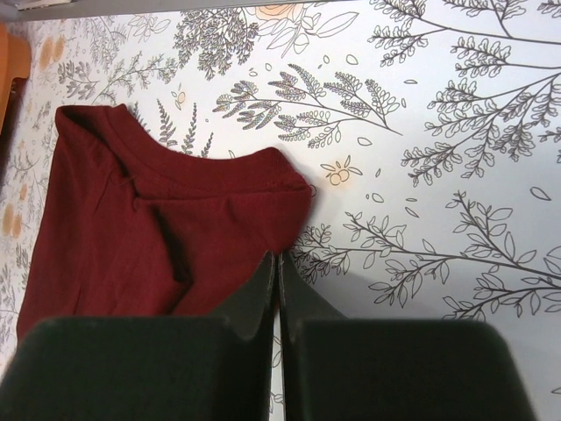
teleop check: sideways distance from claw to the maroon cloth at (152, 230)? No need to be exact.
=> Left 7 cm
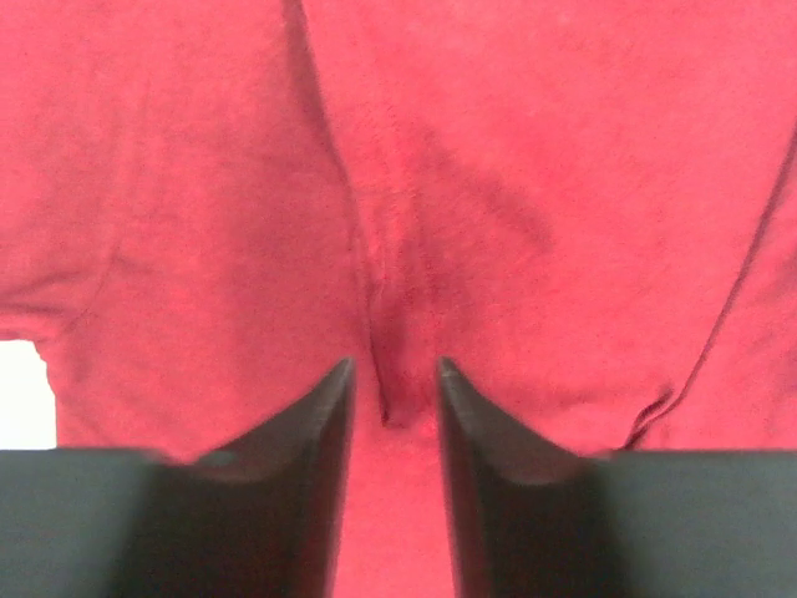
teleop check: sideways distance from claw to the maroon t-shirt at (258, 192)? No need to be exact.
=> Left 5 cm
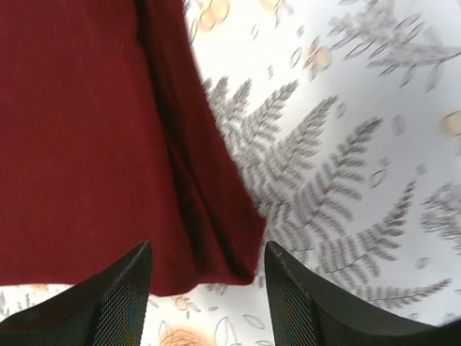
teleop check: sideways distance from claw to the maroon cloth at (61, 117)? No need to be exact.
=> Left 8 cm
